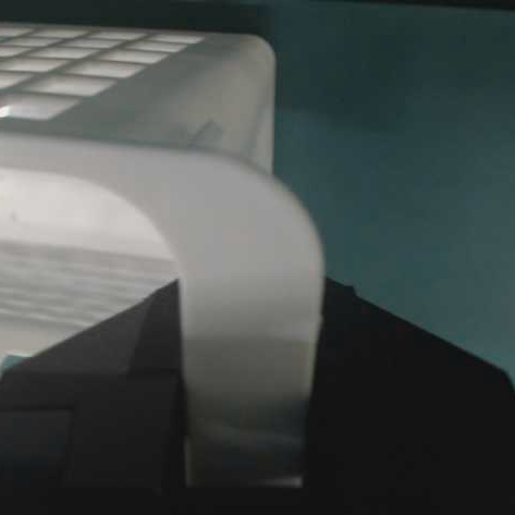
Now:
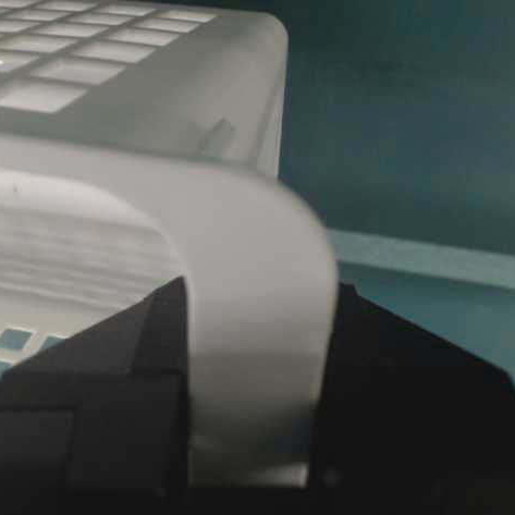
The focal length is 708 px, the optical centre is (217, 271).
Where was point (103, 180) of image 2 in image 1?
moved
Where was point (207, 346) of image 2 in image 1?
moved
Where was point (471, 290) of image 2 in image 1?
out of view
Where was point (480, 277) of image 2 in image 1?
out of view
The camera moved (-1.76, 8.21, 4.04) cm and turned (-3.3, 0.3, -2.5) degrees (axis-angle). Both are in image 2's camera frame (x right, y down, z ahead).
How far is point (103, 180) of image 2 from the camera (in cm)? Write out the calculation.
Same point in image 1: it moved, so can't triangulate
Depth ≈ 8.9 cm
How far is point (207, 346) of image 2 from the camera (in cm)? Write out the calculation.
Same point in image 1: it moved, so can't triangulate
Depth ≈ 9.8 cm
